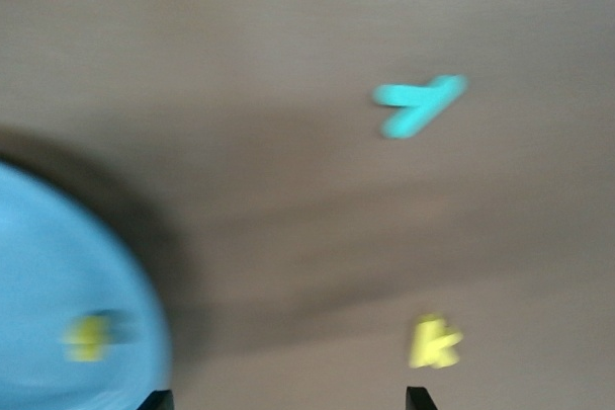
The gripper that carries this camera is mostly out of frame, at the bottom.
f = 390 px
- fingertips to the yellow letter at [88, 337]: 12.4cm
- claw alignment to the blue plate at [51, 304]: Left: 13.3cm and up: 2.7cm
- forward fingertip travel left to the blue plate at [51, 304]: 4.8cm
